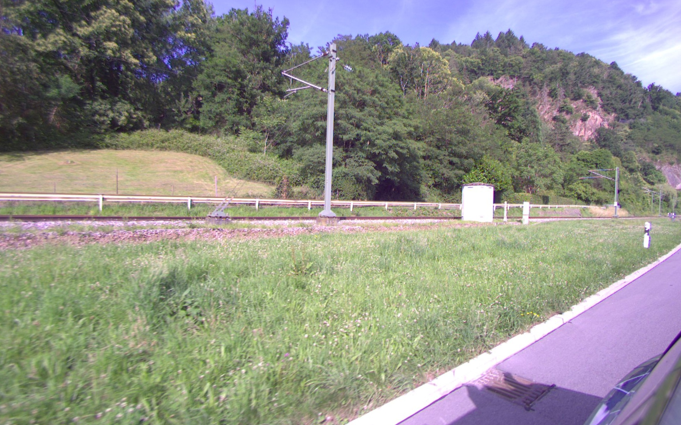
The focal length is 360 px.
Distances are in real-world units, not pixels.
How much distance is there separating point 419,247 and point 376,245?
1.03 meters

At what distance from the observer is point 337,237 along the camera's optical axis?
1135cm

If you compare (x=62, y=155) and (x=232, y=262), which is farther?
(x=62, y=155)

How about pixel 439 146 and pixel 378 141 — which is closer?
pixel 378 141

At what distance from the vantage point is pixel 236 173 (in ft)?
111

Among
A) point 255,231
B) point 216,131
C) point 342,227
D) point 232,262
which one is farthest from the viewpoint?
point 216,131

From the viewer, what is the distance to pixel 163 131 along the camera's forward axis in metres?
41.5

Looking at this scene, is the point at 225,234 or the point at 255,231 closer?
the point at 225,234

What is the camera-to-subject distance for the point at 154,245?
25.6ft

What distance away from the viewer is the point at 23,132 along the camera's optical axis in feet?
107

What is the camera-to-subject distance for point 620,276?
7.80 m

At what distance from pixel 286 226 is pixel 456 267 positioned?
7748 mm

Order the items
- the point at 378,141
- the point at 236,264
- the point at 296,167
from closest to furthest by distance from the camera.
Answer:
the point at 236,264, the point at 378,141, the point at 296,167

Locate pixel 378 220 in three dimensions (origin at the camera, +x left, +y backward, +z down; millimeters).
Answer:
(-2074, -19679, 431)

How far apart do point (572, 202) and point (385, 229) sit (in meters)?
76.3

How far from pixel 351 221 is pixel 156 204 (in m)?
10.1

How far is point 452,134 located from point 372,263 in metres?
38.7

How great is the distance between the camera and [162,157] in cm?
3580

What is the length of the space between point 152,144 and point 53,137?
29.0ft

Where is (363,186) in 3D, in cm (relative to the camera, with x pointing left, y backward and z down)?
(-213, -3378, -233)

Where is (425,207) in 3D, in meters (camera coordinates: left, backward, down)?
(-7.91, -33.82, -0.43)

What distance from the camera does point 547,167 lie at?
2378 inches

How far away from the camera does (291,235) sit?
419 inches
